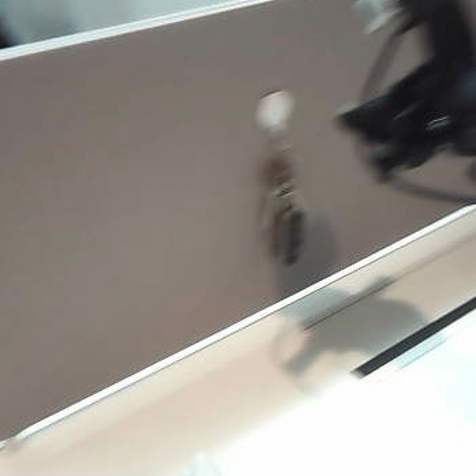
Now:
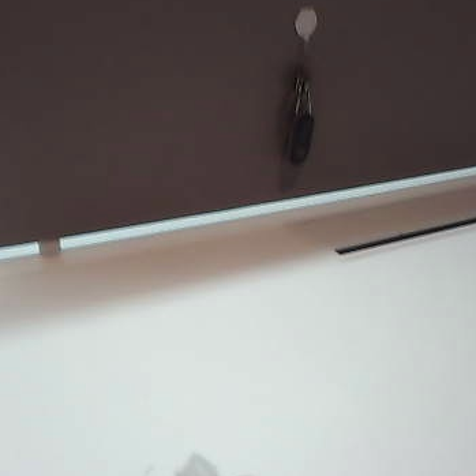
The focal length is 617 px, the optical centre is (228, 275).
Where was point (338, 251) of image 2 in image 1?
[361, 370]
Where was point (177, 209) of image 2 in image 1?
[161, 350]
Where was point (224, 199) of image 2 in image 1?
[215, 322]
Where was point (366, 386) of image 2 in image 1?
out of view
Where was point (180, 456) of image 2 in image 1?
out of view
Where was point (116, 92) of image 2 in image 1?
[58, 263]
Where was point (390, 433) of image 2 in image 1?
out of view
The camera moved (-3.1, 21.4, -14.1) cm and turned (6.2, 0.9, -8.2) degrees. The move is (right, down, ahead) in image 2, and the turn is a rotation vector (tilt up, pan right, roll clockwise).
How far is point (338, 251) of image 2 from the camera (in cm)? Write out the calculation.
Match in image 1: (361, 370)
Lens distortion: small
With the camera's turn undone = (361, 370) rotated by (-6.2, -0.9, 8.2) degrees = (334, 457)
Shift in y = 457 - 251 = 206 px
Pixels from centre = 457 - 275 = 182 px
Depth = (focal length * move down - pixels from centre * move ahead) / shift = (617 * 21.4 - 182 * (-14.1)) / 206 = (13203.8 - (-2566.2)) / 206 = 15770 / 206 = 76.6 cm
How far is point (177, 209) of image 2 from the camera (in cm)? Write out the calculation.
Match in image 1: (161, 350)
Lens distortion: small
With the camera's turn undone = (161, 350) rotated by (-6.2, -0.9, 8.2) degrees = (135, 408)
Shift in y = 408 - 209 = 199 px
Pixels from centre = 408 - 275 = 133 px
Depth = (focal length * move down - pixels from centre * move ahead) / shift = (617 * 21.4 - 133 * (-14.1)) / 199 = (13203.8 - (-1875.3)) / 199 = 15079.1 / 199 = 75.8 cm
